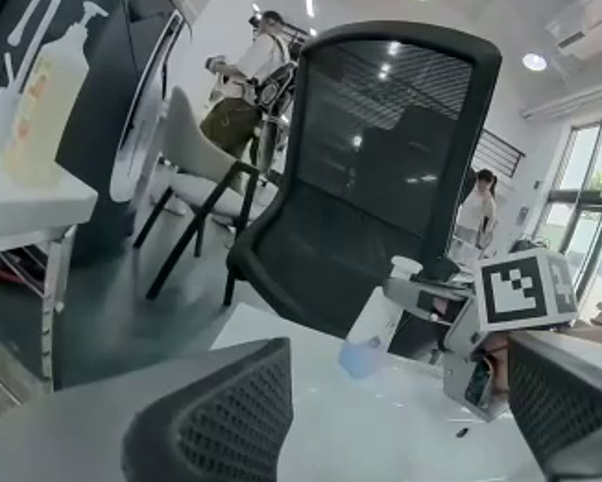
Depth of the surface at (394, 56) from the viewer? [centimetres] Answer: 37.4 centimetres from the camera.
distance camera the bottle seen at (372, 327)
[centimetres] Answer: Looks like 32.3 centimetres.
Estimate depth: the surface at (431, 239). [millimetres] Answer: It's about 413 millimetres away.
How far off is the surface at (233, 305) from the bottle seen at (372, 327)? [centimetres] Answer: ~108.8 centimetres
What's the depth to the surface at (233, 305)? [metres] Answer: It's 1.323 metres away.
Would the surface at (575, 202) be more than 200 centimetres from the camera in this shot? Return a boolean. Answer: True
